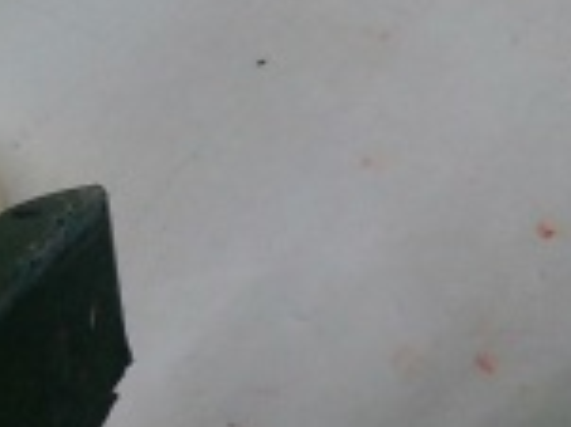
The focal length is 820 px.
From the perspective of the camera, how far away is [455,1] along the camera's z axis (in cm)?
19.4

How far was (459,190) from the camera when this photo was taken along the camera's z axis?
0.16 meters

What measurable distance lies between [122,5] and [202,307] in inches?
4.11

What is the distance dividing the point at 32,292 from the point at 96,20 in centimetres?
15.9

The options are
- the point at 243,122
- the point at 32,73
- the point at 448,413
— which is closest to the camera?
the point at 448,413

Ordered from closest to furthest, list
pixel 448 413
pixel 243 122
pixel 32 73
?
pixel 448 413 < pixel 243 122 < pixel 32 73

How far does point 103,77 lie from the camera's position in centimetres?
21.7

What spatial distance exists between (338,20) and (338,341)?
87 mm

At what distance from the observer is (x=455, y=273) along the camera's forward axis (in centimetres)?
15.1

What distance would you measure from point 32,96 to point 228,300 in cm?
9.2

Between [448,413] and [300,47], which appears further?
[300,47]

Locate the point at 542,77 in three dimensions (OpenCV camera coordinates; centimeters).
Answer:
(5.4, -2.9, 17.2)

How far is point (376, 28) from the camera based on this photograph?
19.6cm

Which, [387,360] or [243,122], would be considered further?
[243,122]

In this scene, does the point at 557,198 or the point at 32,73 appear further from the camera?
the point at 32,73

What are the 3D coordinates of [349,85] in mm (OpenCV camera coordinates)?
(15, -29, 188)

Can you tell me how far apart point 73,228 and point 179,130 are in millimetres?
100

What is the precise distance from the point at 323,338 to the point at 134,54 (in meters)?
0.10

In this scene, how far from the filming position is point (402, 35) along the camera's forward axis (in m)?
0.19

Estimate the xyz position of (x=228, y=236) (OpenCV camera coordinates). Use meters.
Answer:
(-0.011, 0.005, 0.173)

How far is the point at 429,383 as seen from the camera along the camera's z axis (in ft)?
0.46

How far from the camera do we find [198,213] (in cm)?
18.0

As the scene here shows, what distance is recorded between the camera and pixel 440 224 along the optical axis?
0.16m
